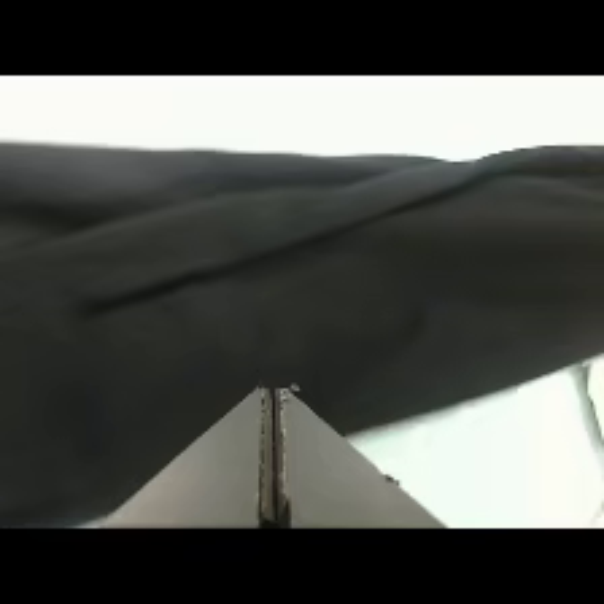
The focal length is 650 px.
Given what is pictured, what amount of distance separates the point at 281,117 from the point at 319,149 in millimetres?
33

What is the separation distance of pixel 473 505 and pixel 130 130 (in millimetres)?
371

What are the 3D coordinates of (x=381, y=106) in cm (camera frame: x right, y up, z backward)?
(7.3, 15.1, -47.3)

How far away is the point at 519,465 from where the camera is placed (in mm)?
548

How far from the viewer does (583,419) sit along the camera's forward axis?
625 mm

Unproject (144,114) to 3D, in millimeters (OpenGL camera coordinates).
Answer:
(-75, 108, -354)

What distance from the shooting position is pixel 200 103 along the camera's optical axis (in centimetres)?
38.0

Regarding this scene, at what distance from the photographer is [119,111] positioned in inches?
13.58

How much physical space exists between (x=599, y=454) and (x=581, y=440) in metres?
0.04

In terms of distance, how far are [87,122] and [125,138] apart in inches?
0.82

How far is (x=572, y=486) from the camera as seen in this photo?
600 millimetres

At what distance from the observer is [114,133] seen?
0.34 meters

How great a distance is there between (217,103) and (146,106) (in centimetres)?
4.9

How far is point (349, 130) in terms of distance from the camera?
44.8cm

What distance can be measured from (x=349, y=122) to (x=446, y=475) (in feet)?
0.88

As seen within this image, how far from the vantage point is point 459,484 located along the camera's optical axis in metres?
0.49

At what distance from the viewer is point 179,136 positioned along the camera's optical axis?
0.36m

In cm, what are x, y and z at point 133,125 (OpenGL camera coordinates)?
(-8.0, 10.1, -34.8)
